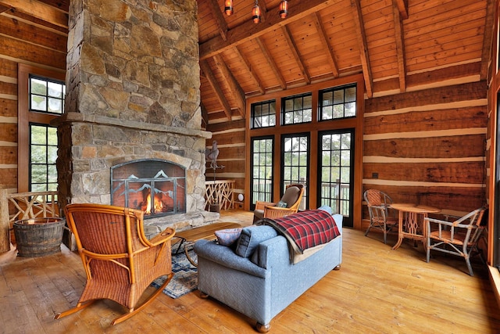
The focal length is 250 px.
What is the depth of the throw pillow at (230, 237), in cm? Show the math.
Edges: (214, 234), (241, 232)
Real size ≈ 24.7 cm
Size in pixels = √((241 - 214)² + (234 - 232)²) = 27 px
Distance = focal length × real size / size in pixels = 250 × 24.7 / 27 = 228.7 cm
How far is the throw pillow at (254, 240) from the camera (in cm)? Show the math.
Edges: (235, 253), (271, 226)
Real size ≈ 37.6 cm
Size in pixels = √((271 - 235)² + (253 - 226)²) = 45 px
Distance = focal length × real size / size in pixels = 250 × 37.6 / 45 = 208.9 cm
